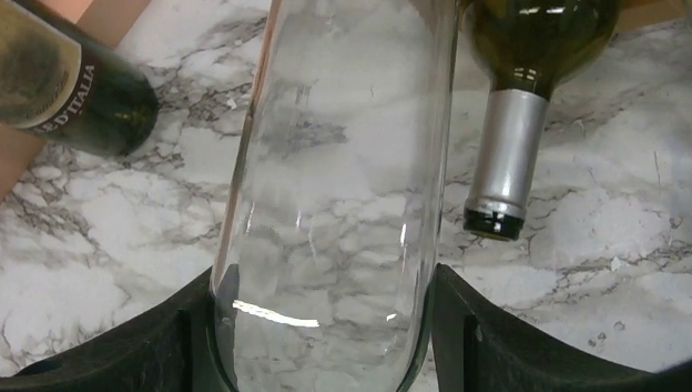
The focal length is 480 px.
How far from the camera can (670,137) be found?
0.29 m

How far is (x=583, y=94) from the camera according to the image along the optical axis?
30.9 centimetres

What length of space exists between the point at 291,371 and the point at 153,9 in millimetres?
352

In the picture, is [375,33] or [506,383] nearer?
[506,383]

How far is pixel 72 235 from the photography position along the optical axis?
363 mm

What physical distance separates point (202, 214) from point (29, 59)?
0.14 metres

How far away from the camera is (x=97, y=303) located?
13.80 inches

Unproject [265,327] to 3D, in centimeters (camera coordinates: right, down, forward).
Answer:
(-2.0, 3.3, 12.1)

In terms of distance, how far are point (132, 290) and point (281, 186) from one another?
264 mm

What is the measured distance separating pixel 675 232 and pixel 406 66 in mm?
238

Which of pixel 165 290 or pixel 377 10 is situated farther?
pixel 165 290

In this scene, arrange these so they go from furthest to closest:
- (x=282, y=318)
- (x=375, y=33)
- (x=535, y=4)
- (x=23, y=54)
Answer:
(x=23, y=54), (x=535, y=4), (x=375, y=33), (x=282, y=318)

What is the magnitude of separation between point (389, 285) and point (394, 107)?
5.1cm

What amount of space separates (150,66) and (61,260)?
162mm

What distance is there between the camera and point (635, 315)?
28.2 cm

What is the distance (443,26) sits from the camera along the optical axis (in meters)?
0.15

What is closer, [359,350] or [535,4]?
[359,350]

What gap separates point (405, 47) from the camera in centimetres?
14.5

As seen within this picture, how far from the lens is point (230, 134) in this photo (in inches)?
13.86

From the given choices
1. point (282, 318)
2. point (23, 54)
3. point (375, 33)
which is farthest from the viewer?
point (23, 54)

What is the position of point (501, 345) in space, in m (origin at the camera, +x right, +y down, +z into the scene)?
(0.027, 0.026, 0.082)

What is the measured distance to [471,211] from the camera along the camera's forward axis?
0.22 meters

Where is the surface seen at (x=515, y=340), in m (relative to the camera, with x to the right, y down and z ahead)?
(0.030, 0.026, 0.085)
